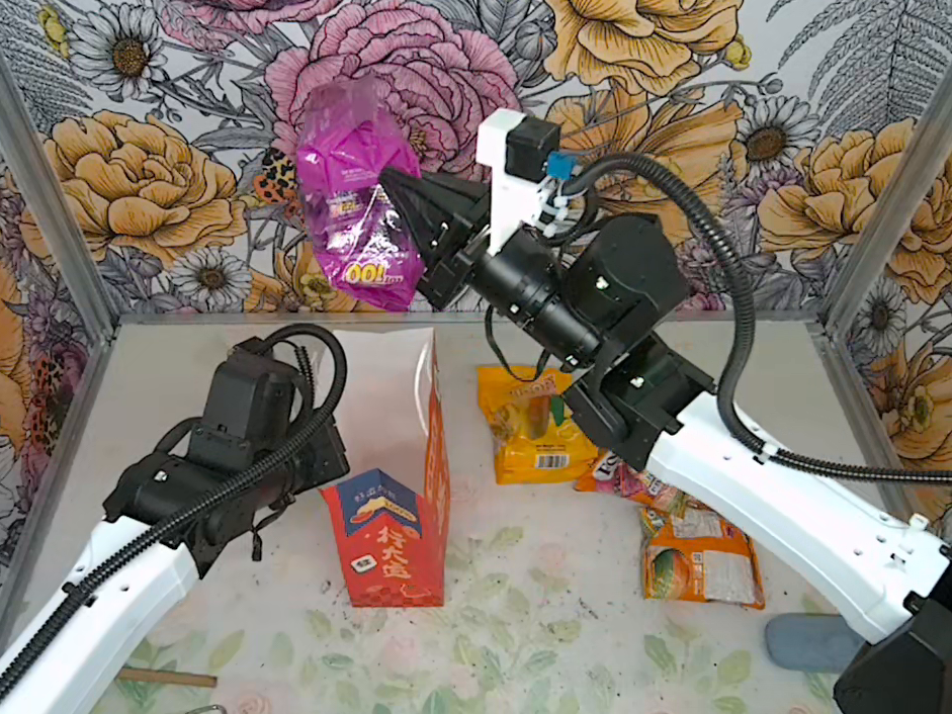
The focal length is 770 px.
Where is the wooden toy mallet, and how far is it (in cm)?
(130, 674), 87.4 cm
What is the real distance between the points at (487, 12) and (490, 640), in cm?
74.2
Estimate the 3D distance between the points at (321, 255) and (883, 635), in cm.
46.0
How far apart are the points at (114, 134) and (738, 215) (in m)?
0.88
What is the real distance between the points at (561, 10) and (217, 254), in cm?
60.8
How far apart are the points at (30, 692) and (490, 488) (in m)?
0.68
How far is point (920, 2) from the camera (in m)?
0.91
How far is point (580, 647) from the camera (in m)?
0.90
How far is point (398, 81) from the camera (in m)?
0.97
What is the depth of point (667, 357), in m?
0.56
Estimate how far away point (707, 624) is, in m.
0.92
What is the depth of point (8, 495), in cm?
101.1
